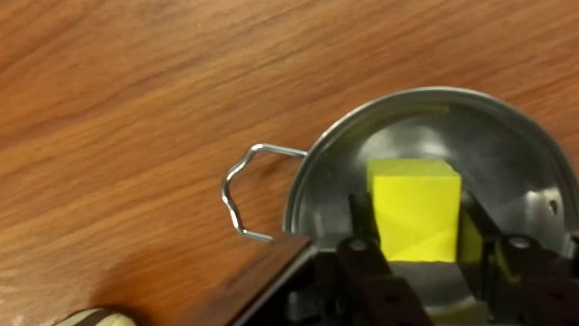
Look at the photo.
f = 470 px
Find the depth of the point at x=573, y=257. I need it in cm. Approx. 12 cm.
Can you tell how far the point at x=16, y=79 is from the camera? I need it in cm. Approx. 21 cm.
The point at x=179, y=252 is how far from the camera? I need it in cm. Approx. 21 cm.
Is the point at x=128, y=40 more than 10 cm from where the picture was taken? Yes.
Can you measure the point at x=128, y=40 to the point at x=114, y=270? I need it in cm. Approx. 10 cm.
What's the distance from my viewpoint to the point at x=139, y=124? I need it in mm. Approx. 206 mm.
